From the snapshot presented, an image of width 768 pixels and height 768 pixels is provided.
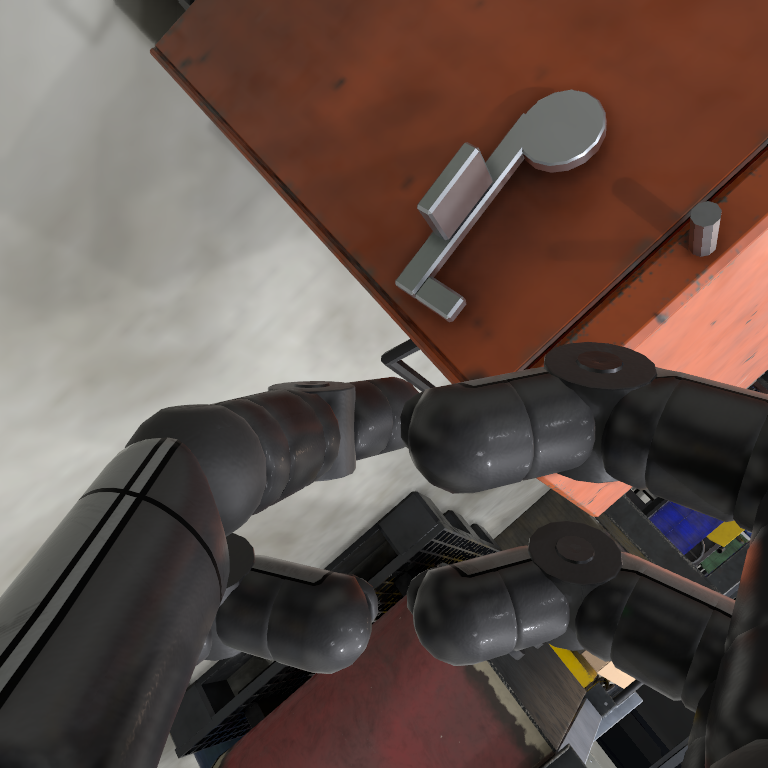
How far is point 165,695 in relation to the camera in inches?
2.14

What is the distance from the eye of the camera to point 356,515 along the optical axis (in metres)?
1.851

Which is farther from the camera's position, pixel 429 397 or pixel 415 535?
pixel 415 535

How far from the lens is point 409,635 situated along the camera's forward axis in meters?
1.719

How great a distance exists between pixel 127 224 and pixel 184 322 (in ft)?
0.625

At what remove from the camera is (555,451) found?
0.087 metres

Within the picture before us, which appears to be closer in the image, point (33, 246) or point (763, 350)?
point (763, 350)

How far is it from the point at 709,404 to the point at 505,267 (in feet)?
0.854

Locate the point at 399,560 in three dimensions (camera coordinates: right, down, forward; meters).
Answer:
(0.048, 0.545, 1.930)

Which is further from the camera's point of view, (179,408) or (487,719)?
(487,719)

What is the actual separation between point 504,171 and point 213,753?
269.1 centimetres

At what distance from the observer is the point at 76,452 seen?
37.24 inches

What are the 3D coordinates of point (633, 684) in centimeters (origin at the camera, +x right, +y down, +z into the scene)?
(93.6, 112.7, 234.4)

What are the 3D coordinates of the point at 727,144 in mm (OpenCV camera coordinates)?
(166, -116, 302)

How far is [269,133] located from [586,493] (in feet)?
1.208

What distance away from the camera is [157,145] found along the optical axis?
0.680m

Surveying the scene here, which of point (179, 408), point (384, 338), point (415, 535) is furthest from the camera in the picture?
point (415, 535)

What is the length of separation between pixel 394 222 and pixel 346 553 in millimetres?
1762

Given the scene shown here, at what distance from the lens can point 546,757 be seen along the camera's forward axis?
1473 mm

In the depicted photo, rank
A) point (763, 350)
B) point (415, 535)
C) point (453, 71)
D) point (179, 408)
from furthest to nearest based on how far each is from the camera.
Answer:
point (415, 535) > point (763, 350) > point (453, 71) > point (179, 408)

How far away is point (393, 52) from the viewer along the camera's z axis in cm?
40.3

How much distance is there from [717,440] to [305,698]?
199.0cm

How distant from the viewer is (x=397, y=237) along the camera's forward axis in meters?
0.365
